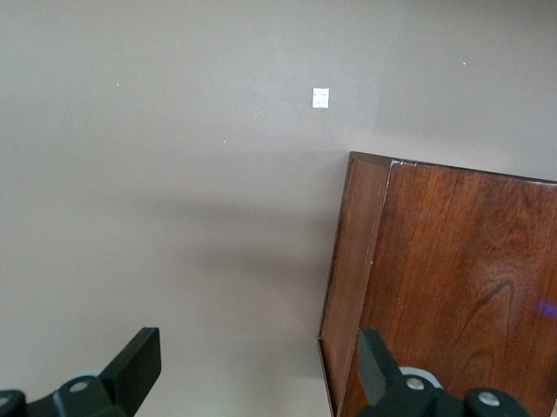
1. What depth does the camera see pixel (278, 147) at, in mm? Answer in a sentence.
Pixel (278, 147) appears at a camera distance of 543 millimetres.
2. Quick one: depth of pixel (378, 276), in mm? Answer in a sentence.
From where the picture was taken, pixel (378, 276) is about 365 millimetres away.
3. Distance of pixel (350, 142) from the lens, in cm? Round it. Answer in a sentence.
Pixel (350, 142) has a depth from the camera of 54 centimetres.
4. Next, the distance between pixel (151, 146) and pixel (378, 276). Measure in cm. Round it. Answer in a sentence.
The 3D distance between pixel (151, 146) and pixel (378, 276) comes to 40 centimetres.
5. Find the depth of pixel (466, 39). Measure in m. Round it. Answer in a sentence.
Measured from the camera, pixel (466, 39) is 0.51 metres away.
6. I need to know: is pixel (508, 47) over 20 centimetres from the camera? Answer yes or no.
yes
